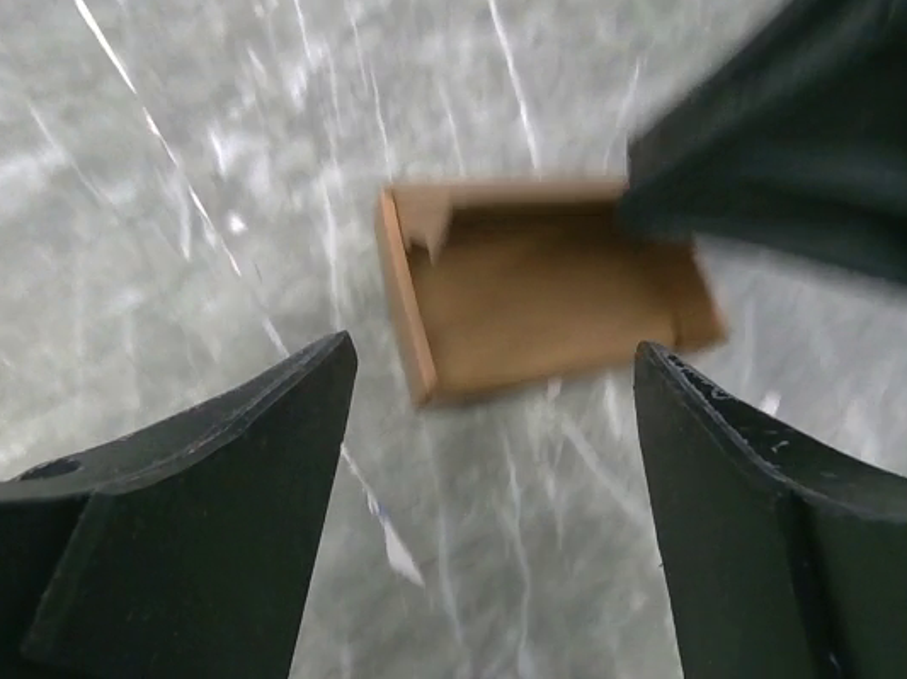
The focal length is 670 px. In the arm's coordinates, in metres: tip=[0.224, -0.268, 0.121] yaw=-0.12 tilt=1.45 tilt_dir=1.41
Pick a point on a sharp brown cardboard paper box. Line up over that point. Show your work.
Sharp brown cardboard paper box: at (514, 279)
Going straight down, the gripper lands at: (398, 478)
Error right in the image ≈ 0.040 m
Error up in the image ≈ 0.086 m
Image right, in the arm's axes = (cos(yaw), sin(yaw)) = (cos(-0.12), sin(-0.12)) = (0.993, -0.120)
Image up, in the arm's axes = (-sin(yaw), cos(yaw)) = (0.120, 0.993)
Move = error right · image right + error up · image up = 0.040 · (0.993, -0.120) + 0.086 · (0.120, 0.993) = (0.050, 0.081) m
Goal = tip + move = (0.224, -0.268) + (0.050, 0.081) = (0.274, -0.187) m
Distance to move = √(0.050² + 0.081²) = 0.095 m
Lined up before moving (within 0.02 m)? 0.095 ≥ 0.02, so no
